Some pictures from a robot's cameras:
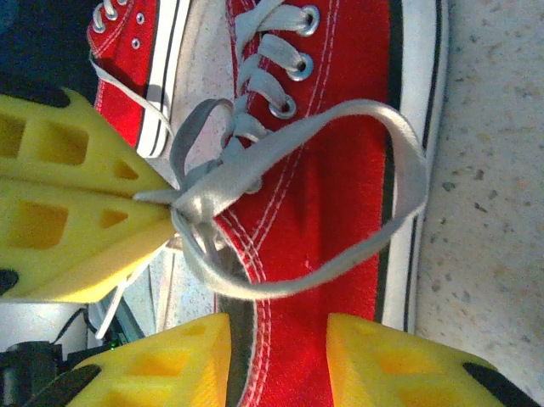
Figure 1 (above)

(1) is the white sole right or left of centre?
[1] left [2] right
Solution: [1] left
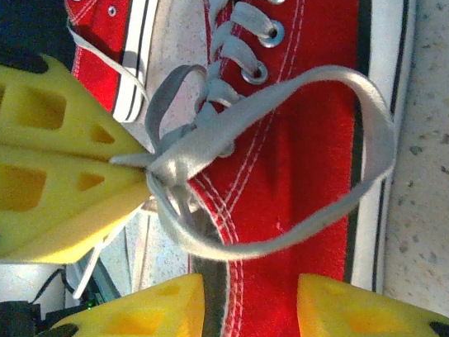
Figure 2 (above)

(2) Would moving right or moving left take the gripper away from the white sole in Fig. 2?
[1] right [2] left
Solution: [1] right
